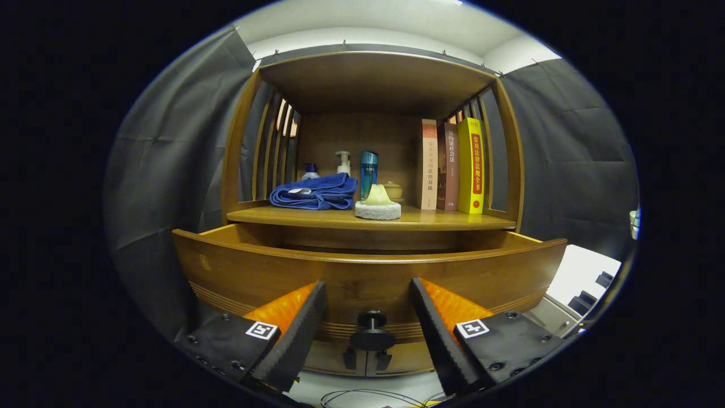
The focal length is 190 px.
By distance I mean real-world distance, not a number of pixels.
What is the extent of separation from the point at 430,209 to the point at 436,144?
202 millimetres

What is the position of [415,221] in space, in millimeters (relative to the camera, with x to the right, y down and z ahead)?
(76, 19, 286)

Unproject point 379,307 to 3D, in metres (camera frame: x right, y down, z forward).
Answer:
(0.011, 0.100, 0.148)

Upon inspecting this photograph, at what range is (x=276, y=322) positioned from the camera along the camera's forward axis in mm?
79

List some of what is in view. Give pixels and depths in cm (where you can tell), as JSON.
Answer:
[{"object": "white sponge", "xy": [378, 210], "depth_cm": 29.0}, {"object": "blue bottle", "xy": [368, 169], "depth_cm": 56.8}, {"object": "folded blue towel", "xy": [314, 192], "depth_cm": 37.1}, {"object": "white pump bottle", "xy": [344, 163], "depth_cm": 59.4}, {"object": "countertop", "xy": [442, 217]}]

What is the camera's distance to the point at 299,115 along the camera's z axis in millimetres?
582

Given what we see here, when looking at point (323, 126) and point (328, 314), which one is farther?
point (323, 126)

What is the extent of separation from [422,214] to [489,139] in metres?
0.290

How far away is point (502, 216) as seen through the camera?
1.037ft

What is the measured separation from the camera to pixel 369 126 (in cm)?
61.6

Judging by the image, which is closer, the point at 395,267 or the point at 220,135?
the point at 395,267

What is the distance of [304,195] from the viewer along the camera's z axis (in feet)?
1.248

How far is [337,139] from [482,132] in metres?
0.480

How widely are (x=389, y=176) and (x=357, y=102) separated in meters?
0.321

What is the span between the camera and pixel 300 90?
0.409m

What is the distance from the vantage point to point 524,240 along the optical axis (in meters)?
0.228

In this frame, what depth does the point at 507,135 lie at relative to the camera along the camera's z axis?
273mm

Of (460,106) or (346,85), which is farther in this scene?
(460,106)
